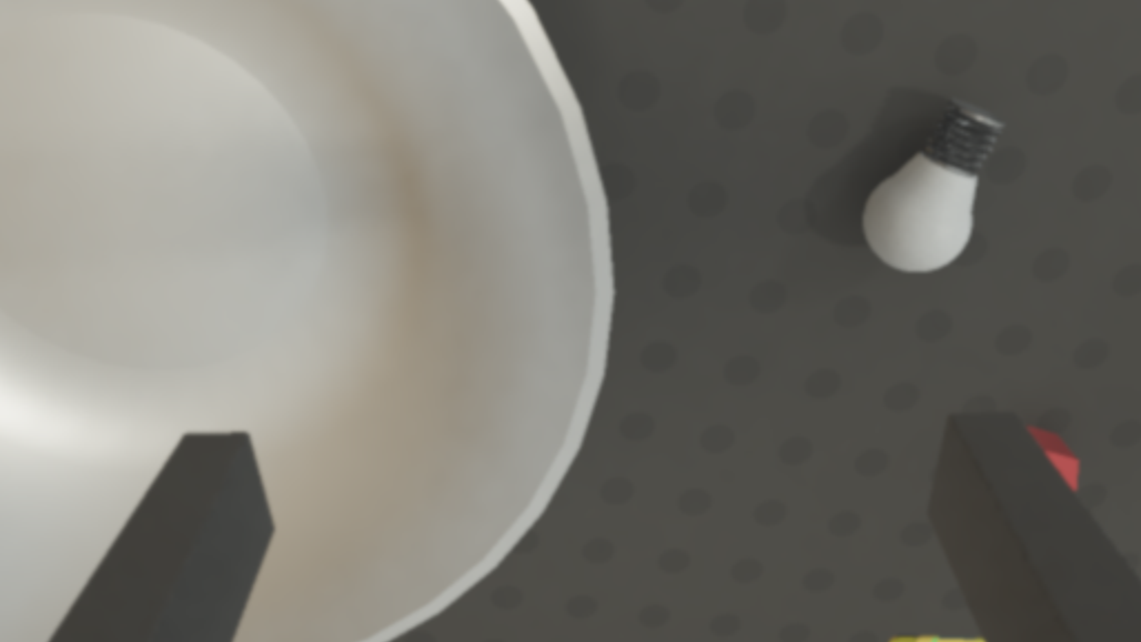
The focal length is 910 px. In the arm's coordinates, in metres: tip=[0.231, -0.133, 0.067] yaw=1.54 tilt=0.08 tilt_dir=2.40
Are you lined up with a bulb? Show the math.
Bulb: pixel (933, 194)
Spot straight below the gripper: (574, 251)
Gap right in the image: about 0.072 m
Gap up in the image: about -0.002 m
Image right, in the arm's axes = (cos(yaw), sin(yaw)) = (cos(1.54), sin(1.54)) = (0.031, 1.000)
Image up, in the arm's axes = (-sin(yaw), cos(yaw)) = (-1.000, 0.031)
Move = gap right * image right + gap up * image up = 0.072 * (0.031, 1.000) + (-0.002) * (-1.000, 0.031) = (0.004, 0.072) m
New position = tip + move = (0.231, -0.133) + (0.004, 0.072) = (0.235, -0.061) m
Length of the move = sqrt(0.004^2 + 0.072^2) = 0.072 m
Lined up (within 0.02 m)? 0.072 >= 0.02, so no
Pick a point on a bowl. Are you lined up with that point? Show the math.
Bowl: pixel (194, 187)
Spot straight below the gripper: (574, 251)
Gap right in the image: about -0.077 m
Gap up in the image: about 0.002 m
Image right, in the arm's axes = (cos(yaw), sin(yaw)) = (cos(1.54), sin(1.54)) = (0.031, 1.000)
Image up, in the arm's axes = (-sin(yaw), cos(yaw)) = (-1.000, 0.031)
Move = gap right * image right + gap up * image up = -0.077 * (0.031, 1.000) + 0.002 * (-1.000, 0.031) = (-0.004, -0.077) m
New position = tip + move = (0.231, -0.133) + (-0.004, -0.077) = (0.227, -0.210) m
Length of the move = sqrt((-0.004)^2 + (-0.077)^2) = 0.077 m
Lined up (within 0.02 m)? 0.077 >= 0.02, so no
